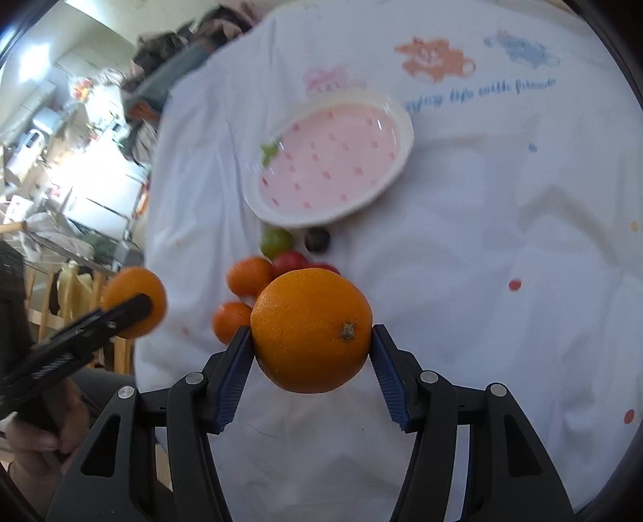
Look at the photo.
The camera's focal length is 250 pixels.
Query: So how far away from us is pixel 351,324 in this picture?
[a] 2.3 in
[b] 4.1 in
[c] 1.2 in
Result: [b] 4.1 in
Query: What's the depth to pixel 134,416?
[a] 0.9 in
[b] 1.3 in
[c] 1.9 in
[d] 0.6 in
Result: [c] 1.9 in
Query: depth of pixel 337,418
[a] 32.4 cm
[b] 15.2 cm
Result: [b] 15.2 cm
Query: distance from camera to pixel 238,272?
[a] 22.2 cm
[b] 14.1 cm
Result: [a] 22.2 cm
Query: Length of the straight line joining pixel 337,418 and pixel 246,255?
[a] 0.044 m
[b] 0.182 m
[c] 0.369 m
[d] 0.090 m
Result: [b] 0.182 m
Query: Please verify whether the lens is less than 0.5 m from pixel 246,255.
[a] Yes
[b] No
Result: [a] Yes
